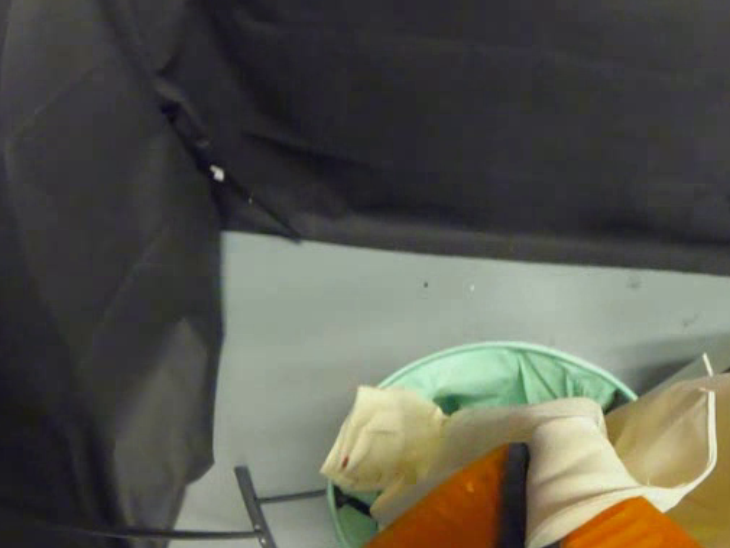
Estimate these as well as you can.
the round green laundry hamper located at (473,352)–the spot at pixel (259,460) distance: 65.2 centimetres
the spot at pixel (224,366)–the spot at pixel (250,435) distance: 18.6 centimetres
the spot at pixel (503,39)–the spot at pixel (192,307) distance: 84.2 centimetres
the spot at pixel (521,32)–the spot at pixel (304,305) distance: 78.9 centimetres
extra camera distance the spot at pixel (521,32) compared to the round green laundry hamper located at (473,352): 8.6 centimetres
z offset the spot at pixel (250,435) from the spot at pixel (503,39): 33.7 centimetres
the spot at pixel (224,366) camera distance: 102.5 centimetres
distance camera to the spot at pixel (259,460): 90.9 centimetres
